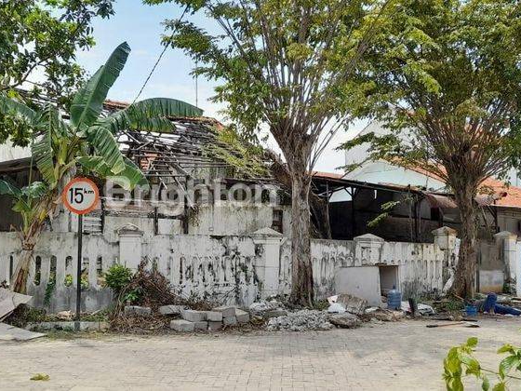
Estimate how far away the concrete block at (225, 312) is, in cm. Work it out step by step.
Edges: (212, 310), (236, 309)
Real span ≈ 39.2 cm
Span in pixels = √((236 − 212)² + (310 − 309)²) = 24 px
Focal length ≈ 580 px
Depth = focal length × real span / span in pixels = 580 × 39.2 / 24 = 947.3 cm
